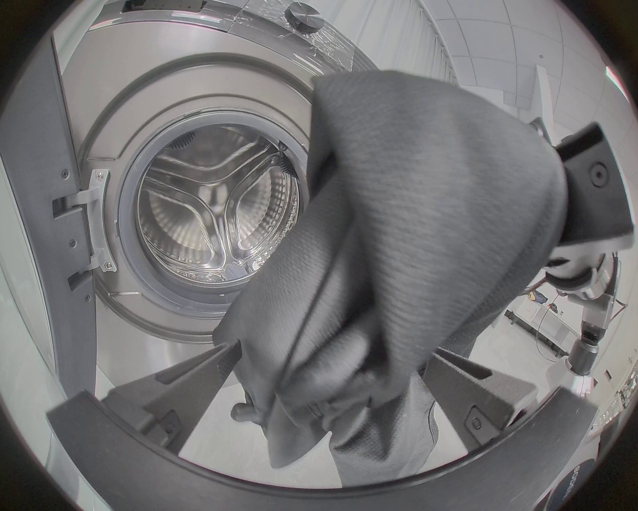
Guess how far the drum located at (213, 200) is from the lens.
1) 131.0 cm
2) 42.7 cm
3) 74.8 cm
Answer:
2
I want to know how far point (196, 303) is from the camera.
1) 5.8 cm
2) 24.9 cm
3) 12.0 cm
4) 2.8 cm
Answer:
2
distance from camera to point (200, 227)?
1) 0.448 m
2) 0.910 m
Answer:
1
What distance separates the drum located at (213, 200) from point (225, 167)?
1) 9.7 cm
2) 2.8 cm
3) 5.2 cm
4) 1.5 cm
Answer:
1
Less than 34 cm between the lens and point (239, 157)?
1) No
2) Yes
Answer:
1
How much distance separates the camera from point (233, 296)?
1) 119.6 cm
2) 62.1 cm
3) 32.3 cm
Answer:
3
